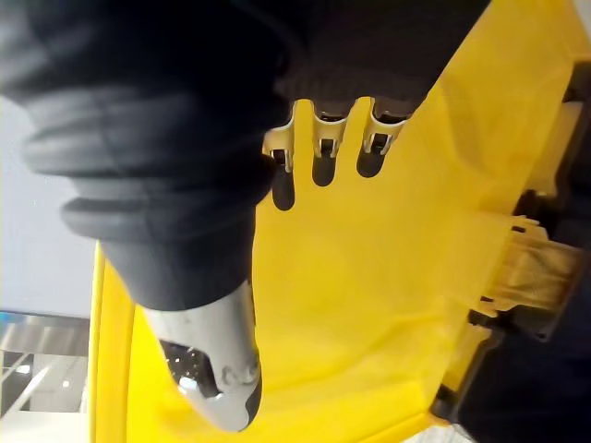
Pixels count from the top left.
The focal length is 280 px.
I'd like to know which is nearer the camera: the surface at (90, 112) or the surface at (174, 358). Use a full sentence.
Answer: Out of the surface at (90, 112) and the surface at (174, 358), closest to the camera is the surface at (90, 112).
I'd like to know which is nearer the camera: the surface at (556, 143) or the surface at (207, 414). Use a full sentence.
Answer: Out of the surface at (556, 143) and the surface at (207, 414), closest to the camera is the surface at (207, 414).
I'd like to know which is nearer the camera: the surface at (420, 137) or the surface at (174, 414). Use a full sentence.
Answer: Out of the surface at (420, 137) and the surface at (174, 414), closest to the camera is the surface at (174, 414).
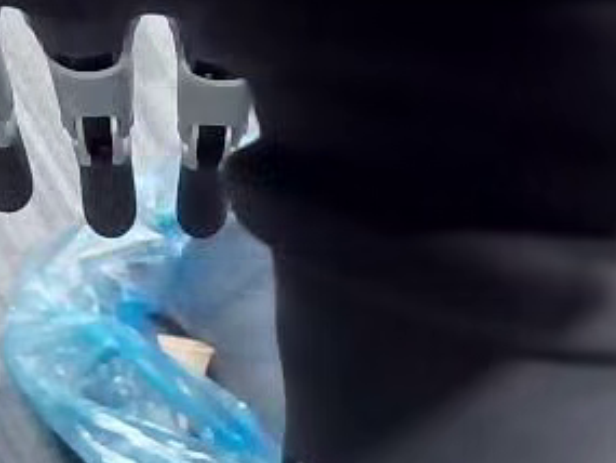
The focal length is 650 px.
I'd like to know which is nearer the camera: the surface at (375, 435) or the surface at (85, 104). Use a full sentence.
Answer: Out of the surface at (375, 435) and the surface at (85, 104), closest to the camera is the surface at (375, 435).
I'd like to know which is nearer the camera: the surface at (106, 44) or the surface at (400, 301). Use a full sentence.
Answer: Out of the surface at (106, 44) and the surface at (400, 301), closest to the camera is the surface at (400, 301).
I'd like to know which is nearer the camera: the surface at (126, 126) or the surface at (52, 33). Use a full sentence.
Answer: Out of the surface at (126, 126) and the surface at (52, 33), closest to the camera is the surface at (52, 33).
